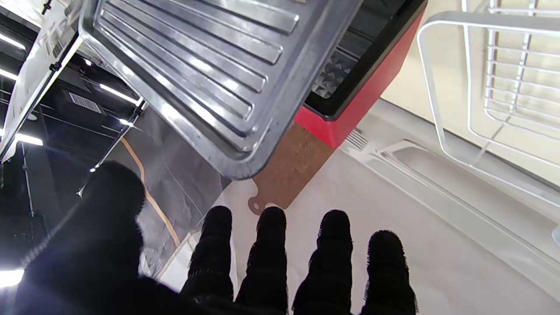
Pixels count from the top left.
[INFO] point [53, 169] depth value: 294.5 cm
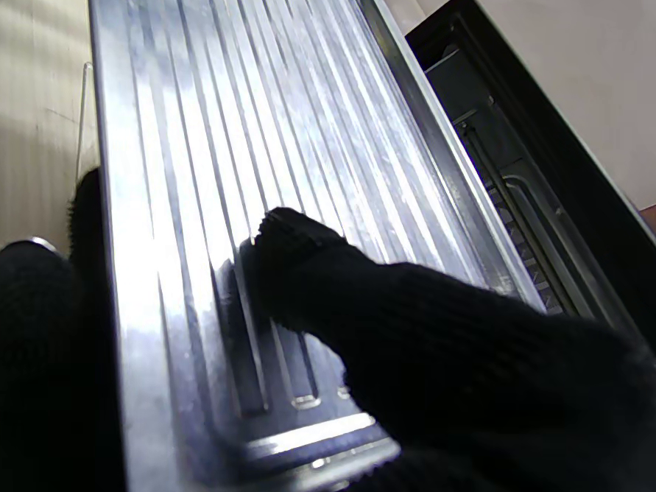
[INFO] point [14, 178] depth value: 16.5 cm
